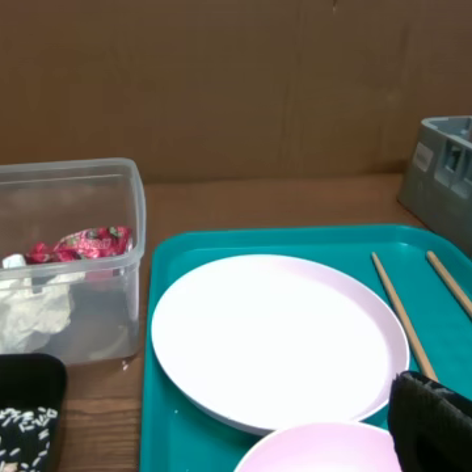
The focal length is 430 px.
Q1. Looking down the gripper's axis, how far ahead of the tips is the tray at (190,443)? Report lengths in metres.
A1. Still 0.110 metres.

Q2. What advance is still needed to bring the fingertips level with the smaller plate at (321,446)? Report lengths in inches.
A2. It's 3.1 inches.

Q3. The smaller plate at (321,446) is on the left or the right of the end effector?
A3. For the smaller plate at (321,446), it's right.

